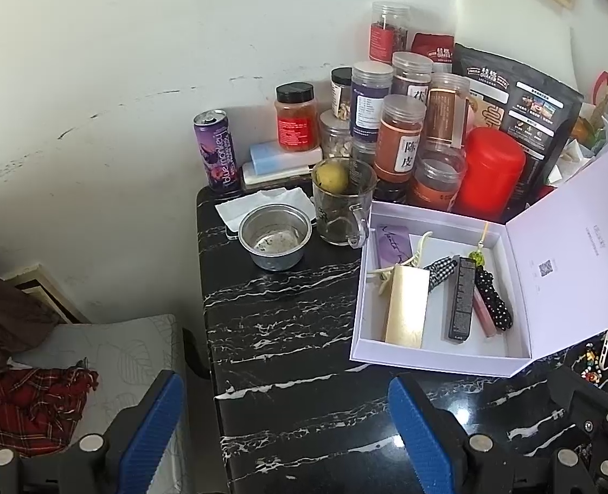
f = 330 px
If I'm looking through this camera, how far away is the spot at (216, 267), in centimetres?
47.5 cm.
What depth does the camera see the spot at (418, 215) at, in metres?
0.475 m.
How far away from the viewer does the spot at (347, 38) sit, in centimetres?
46.6 cm.
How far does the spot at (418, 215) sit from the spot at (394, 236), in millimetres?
50 mm.
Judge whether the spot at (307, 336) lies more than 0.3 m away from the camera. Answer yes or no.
Yes.
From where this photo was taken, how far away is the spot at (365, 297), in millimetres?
431 mm.
